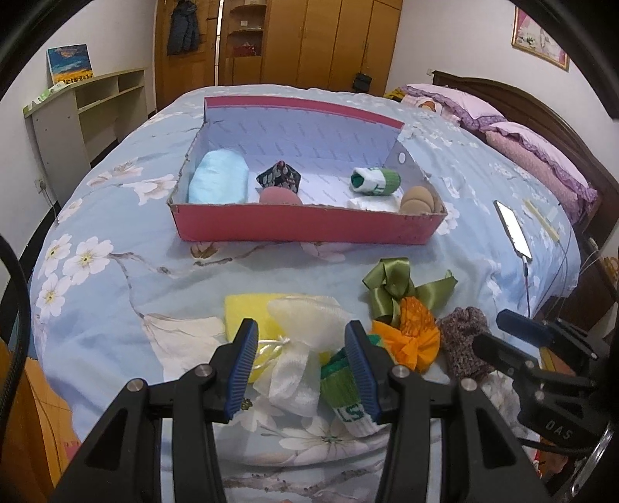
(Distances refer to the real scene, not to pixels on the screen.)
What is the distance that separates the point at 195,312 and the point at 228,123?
0.793ft

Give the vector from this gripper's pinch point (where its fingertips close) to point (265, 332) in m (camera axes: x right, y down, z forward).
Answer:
(-0.020, 0.007, 0.008)

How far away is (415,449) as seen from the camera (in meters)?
0.042

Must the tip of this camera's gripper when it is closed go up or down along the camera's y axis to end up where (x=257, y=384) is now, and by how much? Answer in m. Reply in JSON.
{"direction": "down", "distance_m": 0.036}

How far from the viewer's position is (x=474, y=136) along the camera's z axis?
849mm

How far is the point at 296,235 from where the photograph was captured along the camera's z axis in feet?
0.709

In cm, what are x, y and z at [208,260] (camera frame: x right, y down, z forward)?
(-7.8, -0.3, 19.4)

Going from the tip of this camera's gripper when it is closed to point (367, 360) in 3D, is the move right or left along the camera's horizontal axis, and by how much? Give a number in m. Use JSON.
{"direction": "right", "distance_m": 0.027}

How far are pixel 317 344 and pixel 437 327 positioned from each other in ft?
0.371

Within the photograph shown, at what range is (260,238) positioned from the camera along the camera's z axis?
0.214 meters

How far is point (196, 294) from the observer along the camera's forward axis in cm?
17.5

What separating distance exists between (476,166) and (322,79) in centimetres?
255.6

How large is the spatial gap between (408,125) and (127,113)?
215.1 cm

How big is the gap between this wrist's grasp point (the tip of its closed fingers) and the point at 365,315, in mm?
79

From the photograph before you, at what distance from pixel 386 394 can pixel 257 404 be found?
100mm

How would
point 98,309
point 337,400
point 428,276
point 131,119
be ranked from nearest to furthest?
1. point 337,400
2. point 98,309
3. point 428,276
4. point 131,119

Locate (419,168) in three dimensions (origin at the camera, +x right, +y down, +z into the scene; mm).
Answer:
(161, -128, 270)

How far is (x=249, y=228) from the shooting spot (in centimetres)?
20.2

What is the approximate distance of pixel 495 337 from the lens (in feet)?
0.365

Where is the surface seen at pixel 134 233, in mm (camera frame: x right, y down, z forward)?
(-169, -32, 200)

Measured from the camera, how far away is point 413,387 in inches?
2.57

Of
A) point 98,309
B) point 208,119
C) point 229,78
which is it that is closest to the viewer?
point 98,309

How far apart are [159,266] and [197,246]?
39 millimetres

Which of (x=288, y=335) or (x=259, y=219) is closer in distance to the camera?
(x=288, y=335)

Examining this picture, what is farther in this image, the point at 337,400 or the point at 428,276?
the point at 428,276

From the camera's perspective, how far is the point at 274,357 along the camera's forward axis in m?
0.130

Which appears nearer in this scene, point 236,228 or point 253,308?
point 253,308
